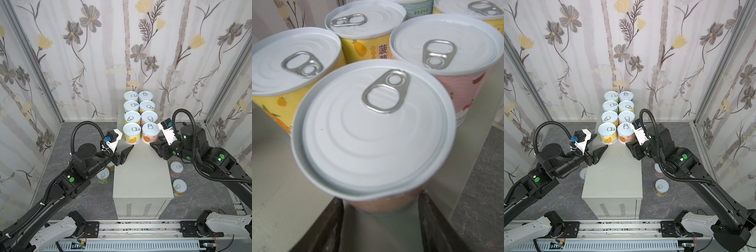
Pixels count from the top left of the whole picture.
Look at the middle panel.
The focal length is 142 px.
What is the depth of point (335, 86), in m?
0.09
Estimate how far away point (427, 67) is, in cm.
8.9
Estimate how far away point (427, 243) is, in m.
0.08
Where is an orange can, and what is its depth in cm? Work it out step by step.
Position in the image: (374, 135)
Edge pixels: (306, 95), (441, 165)
Size in pixels = √((441 − 306)² + (165 − 95)²) = 152 px
True size ≈ 7.7 cm
Distance from the camera = focal length × true size / size in pixels = 142 × 7.7 / 152 = 7.2 cm
